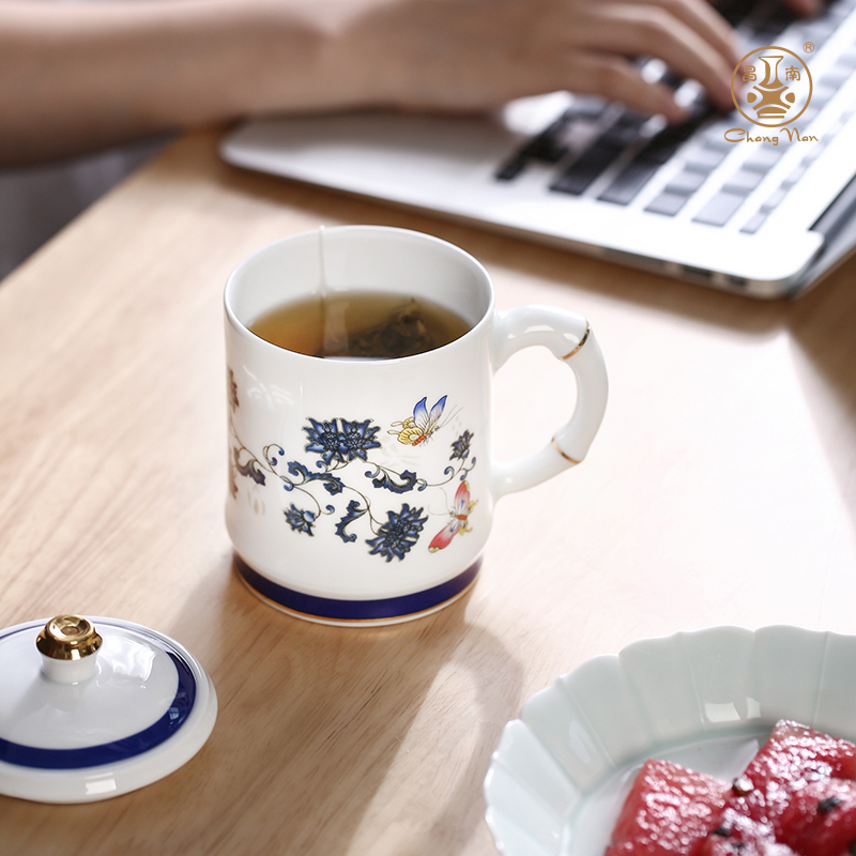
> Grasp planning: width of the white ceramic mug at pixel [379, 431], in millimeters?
101 mm
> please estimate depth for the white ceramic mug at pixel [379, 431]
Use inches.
17.5 in
